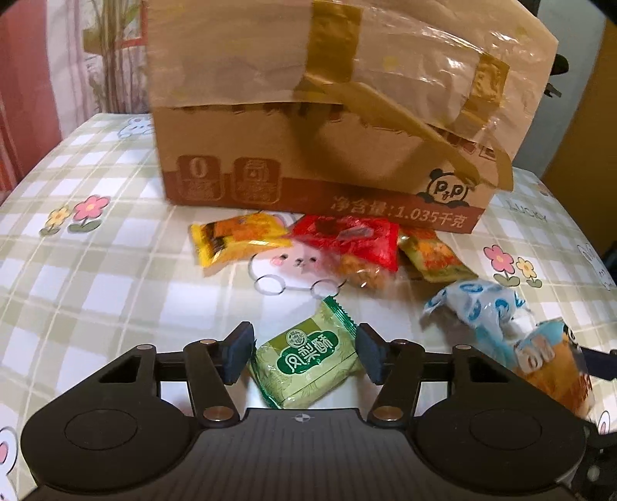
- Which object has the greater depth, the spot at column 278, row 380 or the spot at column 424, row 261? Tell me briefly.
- The more distant is the spot at column 424, row 261.
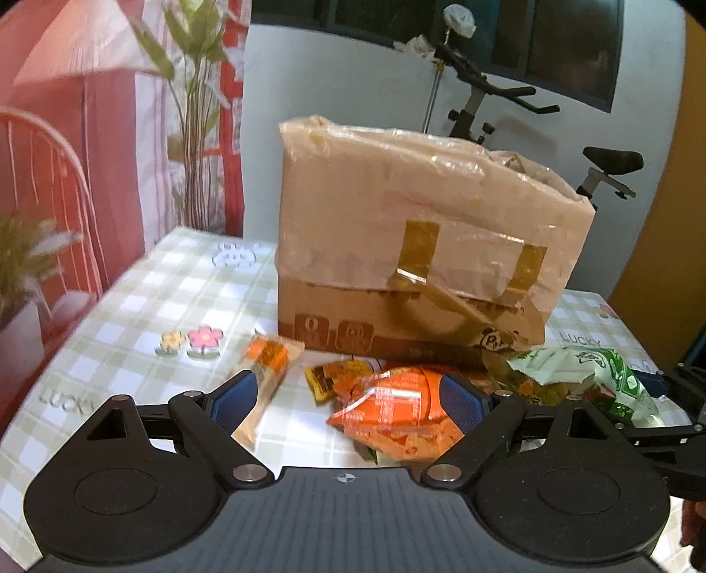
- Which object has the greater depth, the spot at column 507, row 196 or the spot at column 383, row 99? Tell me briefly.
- The more distant is the spot at column 383, row 99.
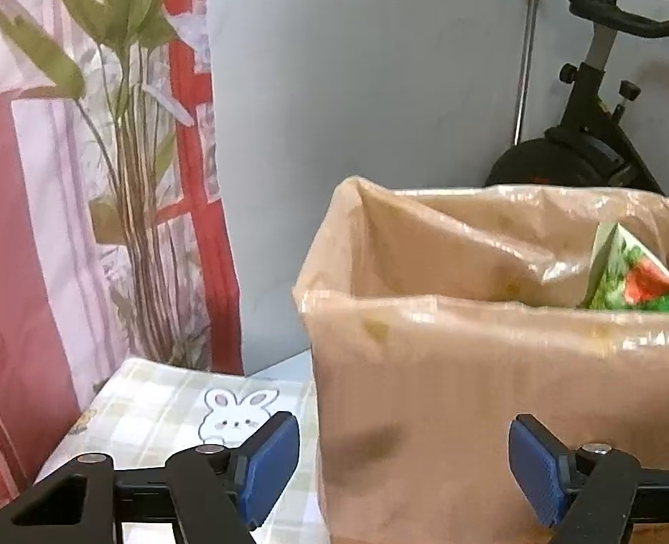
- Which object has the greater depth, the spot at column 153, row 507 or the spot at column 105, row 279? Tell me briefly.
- The more distant is the spot at column 105, row 279.
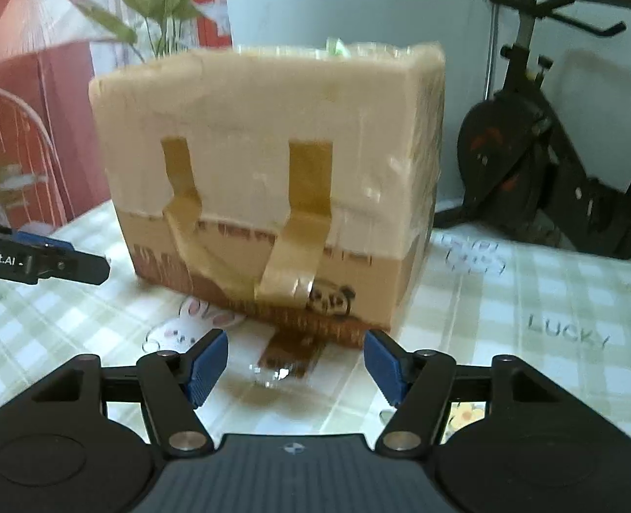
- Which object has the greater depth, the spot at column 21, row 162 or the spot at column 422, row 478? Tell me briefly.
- The more distant is the spot at column 21, row 162.
